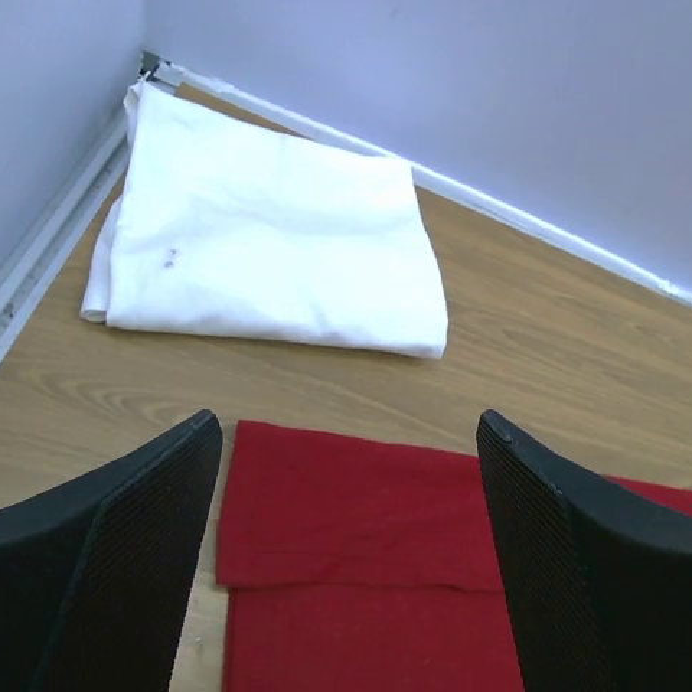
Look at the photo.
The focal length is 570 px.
Input: if the hand moves 3 cm straight ahead, does it still fall short of the red cloth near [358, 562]
Output: Yes.
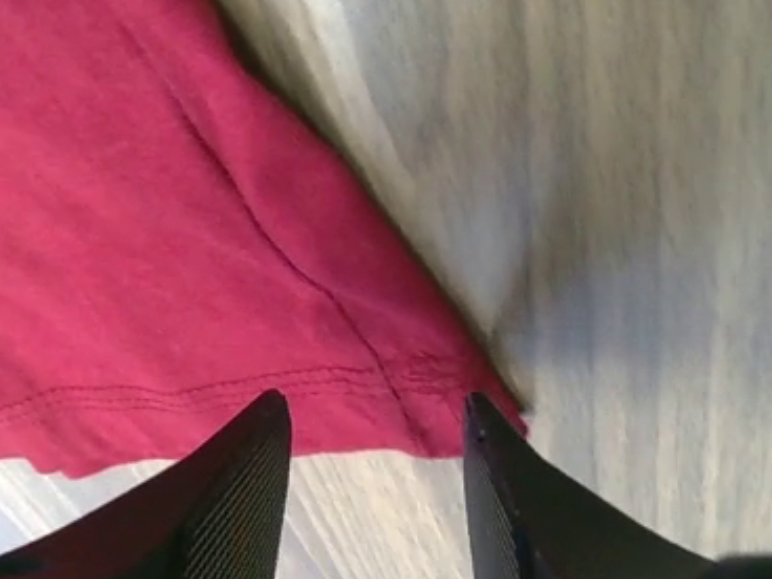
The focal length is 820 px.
Input: if the hand moves 2 cm straight ahead, does it still fall short of the red cloth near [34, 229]
Output: Yes.
